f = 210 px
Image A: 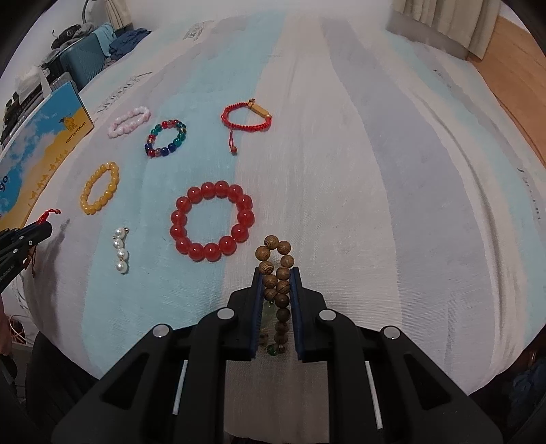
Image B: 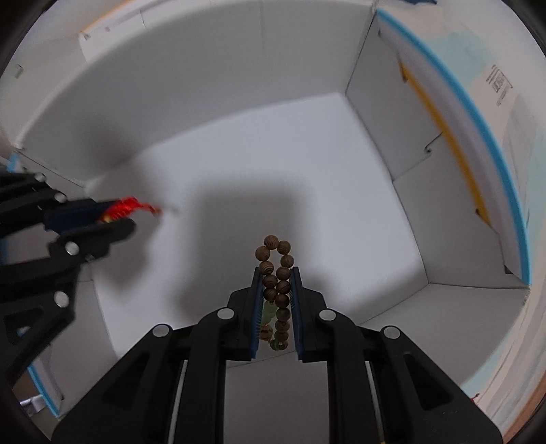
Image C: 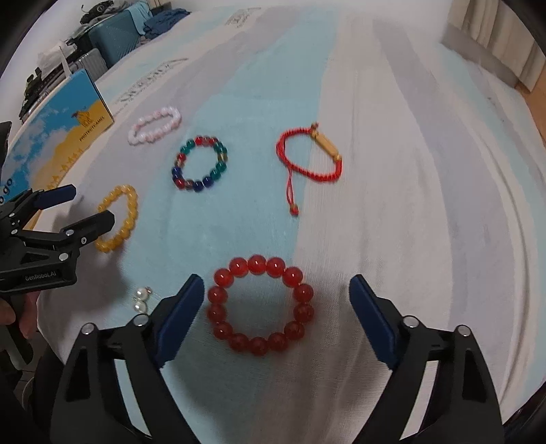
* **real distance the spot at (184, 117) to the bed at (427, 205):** 29.5 centimetres
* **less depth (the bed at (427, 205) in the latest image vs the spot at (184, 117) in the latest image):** the bed at (427, 205) in the latest image
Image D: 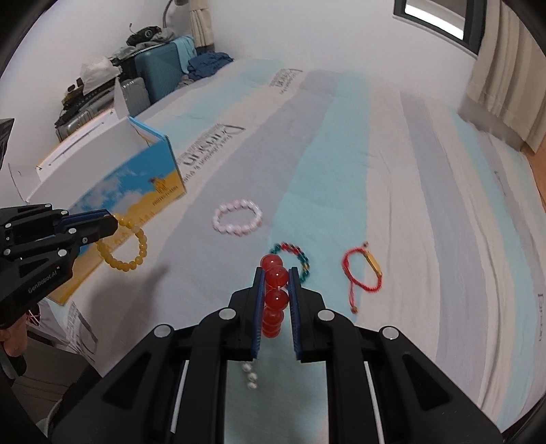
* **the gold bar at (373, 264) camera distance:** 27.5 centimetres
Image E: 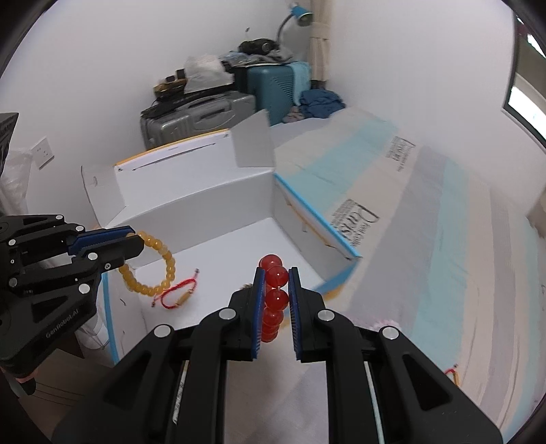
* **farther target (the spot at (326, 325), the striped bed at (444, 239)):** the striped bed at (444, 239)
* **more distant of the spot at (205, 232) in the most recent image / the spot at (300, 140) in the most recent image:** the spot at (300, 140) in the most recent image
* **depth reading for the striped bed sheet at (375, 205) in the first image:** 17.8 centimetres
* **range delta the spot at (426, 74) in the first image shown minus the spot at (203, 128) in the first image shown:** 21.5 centimetres
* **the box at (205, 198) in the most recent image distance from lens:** 35.1 centimetres
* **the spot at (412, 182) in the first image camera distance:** 19.3 centimetres
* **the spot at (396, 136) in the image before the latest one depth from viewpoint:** 53.9 centimetres
